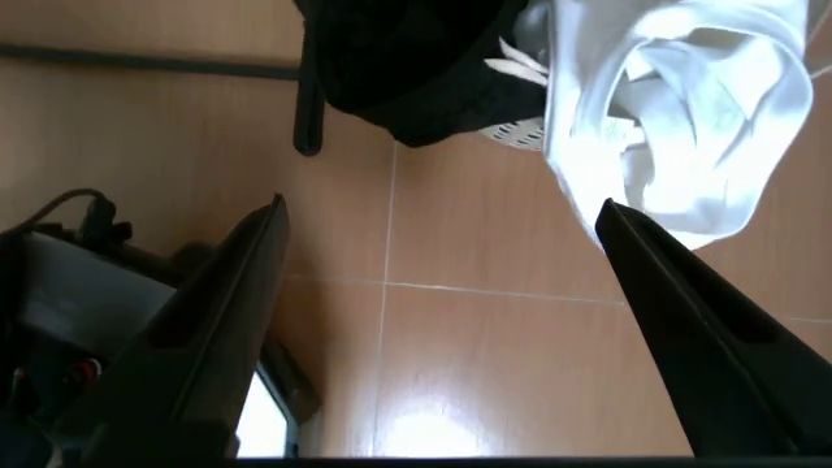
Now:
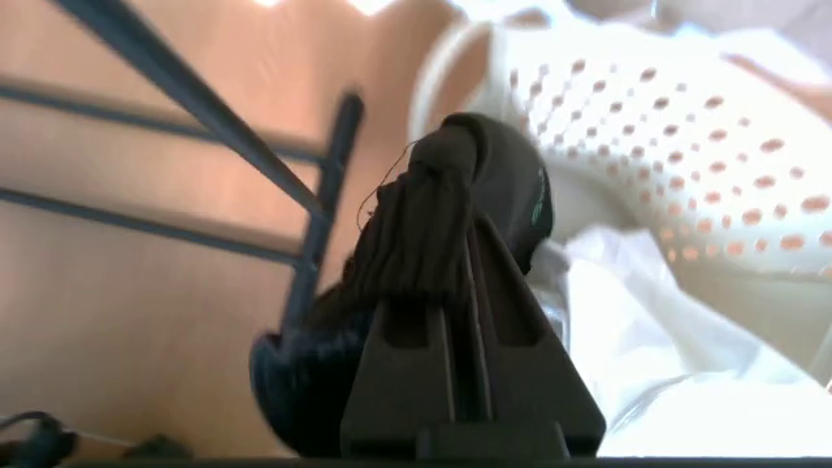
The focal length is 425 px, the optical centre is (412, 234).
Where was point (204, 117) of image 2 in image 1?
out of view
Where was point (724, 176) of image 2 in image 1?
out of view
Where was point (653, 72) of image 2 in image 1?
out of view
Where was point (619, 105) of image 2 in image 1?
out of view
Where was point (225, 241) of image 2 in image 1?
[227, 72]
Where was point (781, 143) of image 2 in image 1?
out of view
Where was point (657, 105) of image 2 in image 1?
out of view
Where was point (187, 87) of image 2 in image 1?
out of view
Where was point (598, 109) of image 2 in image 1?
out of view
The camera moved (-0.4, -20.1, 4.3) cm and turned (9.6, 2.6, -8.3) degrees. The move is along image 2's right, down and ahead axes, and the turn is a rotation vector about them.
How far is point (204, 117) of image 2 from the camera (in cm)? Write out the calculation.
Same point in image 1: out of view, so can't triangulate
Estimated depth ≈ 28.8 cm
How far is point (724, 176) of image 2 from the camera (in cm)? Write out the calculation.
Same point in image 1: out of view, so can't triangulate
Estimated depth ≈ 47.9 cm
